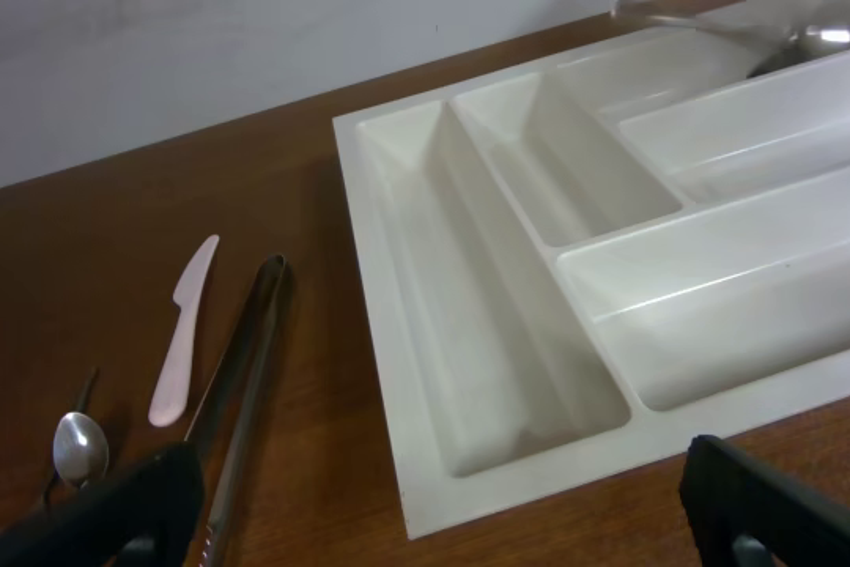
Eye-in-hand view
the spoon at (77, 441) side-to-side offset relative to the gripper: 18.9 cm left
left/right shift for the white plastic knife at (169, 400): 15.9 cm left
the white plastic knife forward separation from the jaw tips along the tool axis: 16.2 cm
